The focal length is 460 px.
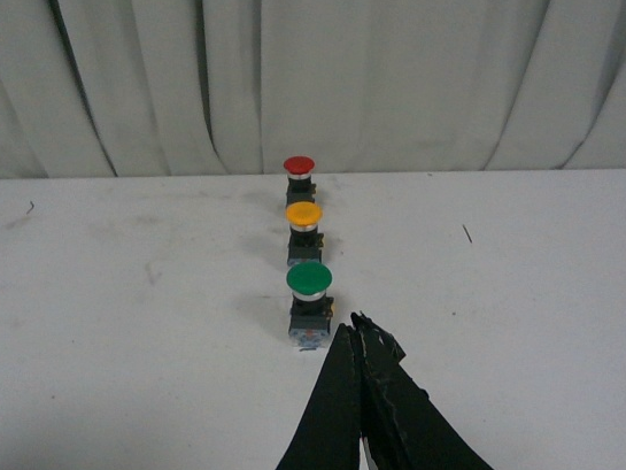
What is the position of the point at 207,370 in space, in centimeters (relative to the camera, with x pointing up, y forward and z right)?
(-11.9, 39.8, -9.3)

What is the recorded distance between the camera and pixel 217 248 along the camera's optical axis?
54.2cm

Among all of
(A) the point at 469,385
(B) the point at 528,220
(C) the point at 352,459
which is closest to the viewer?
(C) the point at 352,459

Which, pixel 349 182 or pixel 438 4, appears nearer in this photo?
pixel 438 4

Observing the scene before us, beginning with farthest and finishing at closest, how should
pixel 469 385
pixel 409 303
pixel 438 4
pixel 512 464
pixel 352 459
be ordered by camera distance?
pixel 438 4 → pixel 409 303 → pixel 469 385 → pixel 512 464 → pixel 352 459

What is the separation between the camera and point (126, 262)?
1.711 feet

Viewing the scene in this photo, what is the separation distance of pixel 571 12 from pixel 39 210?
0.72 metres

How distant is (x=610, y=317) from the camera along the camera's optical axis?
1.471ft

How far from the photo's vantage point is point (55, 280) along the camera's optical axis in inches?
19.53

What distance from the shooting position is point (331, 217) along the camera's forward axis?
592mm

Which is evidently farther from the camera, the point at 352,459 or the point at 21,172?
the point at 21,172

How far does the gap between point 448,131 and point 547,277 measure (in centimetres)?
24.6

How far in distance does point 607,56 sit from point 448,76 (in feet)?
0.64

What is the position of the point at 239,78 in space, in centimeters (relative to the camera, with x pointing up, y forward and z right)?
(20.1, 58.1, -9.4)

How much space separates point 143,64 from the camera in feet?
1.88

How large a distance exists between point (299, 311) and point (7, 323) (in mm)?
299

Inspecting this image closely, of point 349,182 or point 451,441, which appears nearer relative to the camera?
point 451,441

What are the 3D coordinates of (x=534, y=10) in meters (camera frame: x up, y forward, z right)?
(0.266, 0.544, 0.263)

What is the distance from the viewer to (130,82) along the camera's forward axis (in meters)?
0.59

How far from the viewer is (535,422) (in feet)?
1.18

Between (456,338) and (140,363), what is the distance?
0.947 ft

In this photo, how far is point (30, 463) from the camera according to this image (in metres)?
0.33
